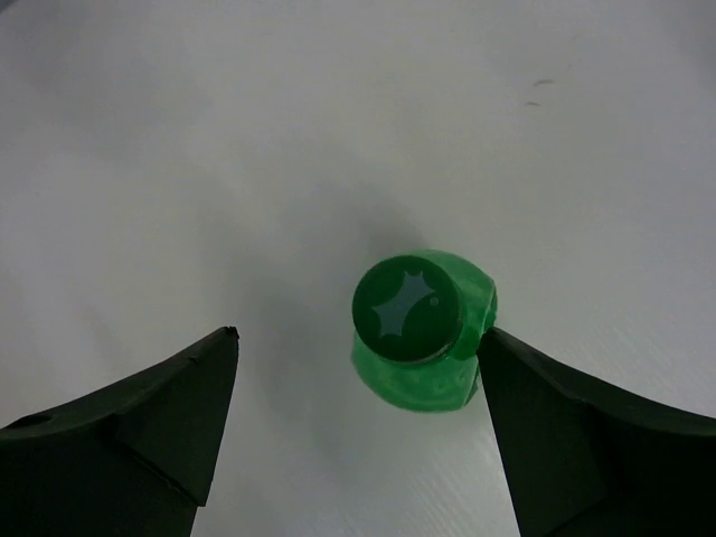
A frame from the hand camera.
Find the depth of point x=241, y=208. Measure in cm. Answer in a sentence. The depth is 30.6cm.
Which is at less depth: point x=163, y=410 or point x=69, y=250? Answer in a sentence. It's point x=163, y=410.
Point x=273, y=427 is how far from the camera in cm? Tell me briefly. 27.6cm from the camera.
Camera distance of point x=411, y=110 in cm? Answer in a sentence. Point x=411, y=110 sits about 29.8cm away.
